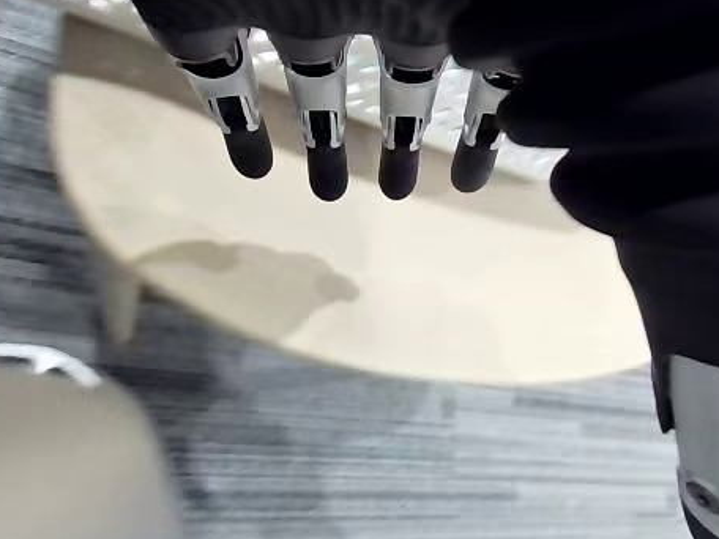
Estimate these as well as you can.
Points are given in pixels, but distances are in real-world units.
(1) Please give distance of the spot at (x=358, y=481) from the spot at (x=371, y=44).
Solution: 575 millimeters
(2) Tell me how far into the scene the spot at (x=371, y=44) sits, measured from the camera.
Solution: 177 millimeters
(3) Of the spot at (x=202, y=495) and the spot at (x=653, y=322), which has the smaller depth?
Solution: The spot at (x=653, y=322)
